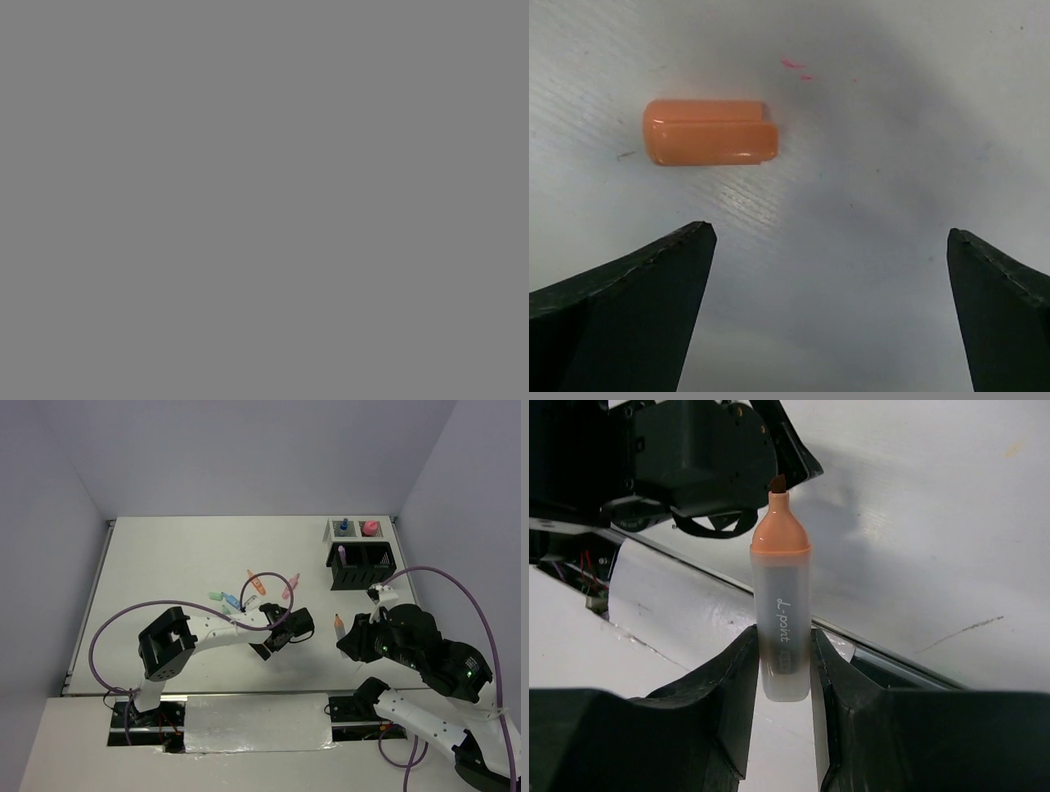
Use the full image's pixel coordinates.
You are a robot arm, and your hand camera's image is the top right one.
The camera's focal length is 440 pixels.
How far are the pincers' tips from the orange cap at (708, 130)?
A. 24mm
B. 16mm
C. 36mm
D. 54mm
D. 54mm
